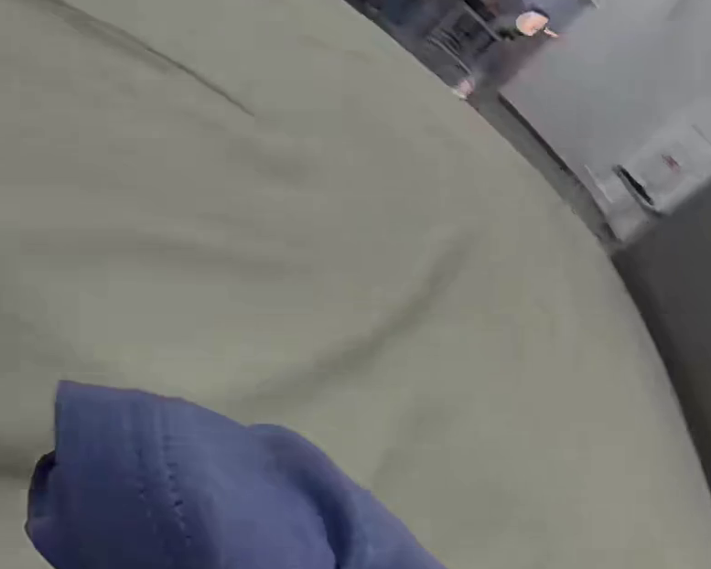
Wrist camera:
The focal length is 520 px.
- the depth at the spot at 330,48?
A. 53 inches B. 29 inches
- B
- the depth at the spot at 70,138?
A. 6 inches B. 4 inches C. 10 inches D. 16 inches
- C
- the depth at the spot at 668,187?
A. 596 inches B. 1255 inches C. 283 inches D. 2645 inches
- C
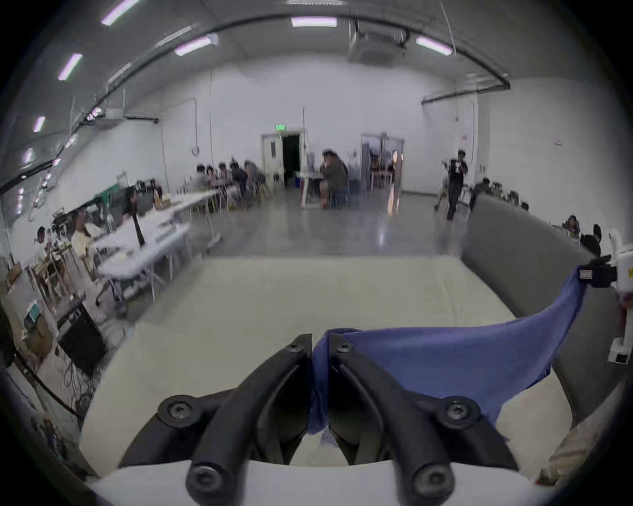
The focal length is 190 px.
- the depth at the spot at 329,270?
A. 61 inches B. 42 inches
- B
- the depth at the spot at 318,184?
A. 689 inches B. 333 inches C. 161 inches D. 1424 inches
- C
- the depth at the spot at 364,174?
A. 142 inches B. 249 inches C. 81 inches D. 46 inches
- B
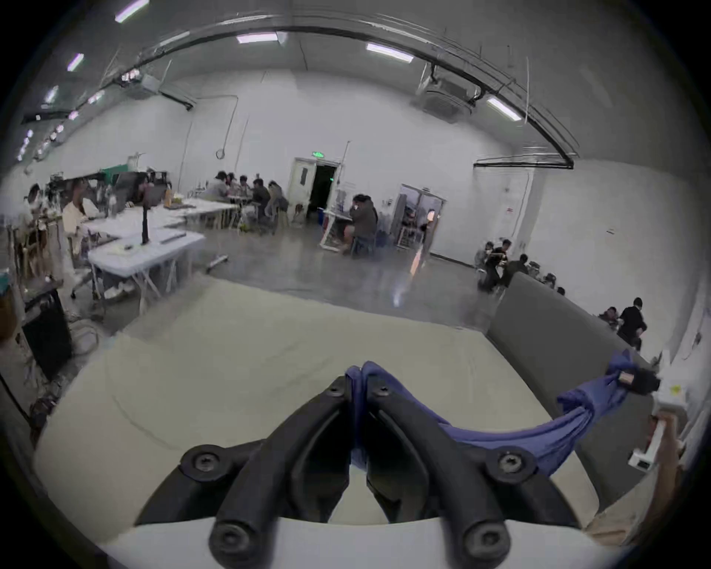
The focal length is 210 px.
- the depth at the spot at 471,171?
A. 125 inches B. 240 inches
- B
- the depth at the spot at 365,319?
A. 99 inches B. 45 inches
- B
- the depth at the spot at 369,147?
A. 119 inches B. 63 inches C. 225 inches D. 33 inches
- C
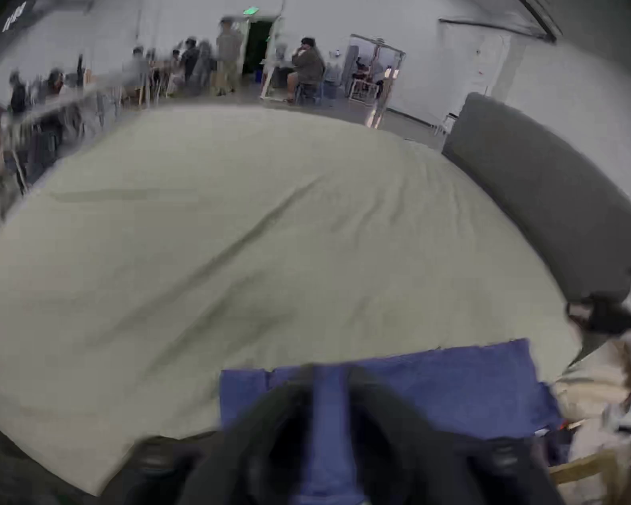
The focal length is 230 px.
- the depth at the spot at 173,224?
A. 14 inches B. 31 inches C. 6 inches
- A
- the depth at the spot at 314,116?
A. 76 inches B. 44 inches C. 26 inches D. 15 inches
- B
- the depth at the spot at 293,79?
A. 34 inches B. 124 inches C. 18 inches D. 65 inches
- B
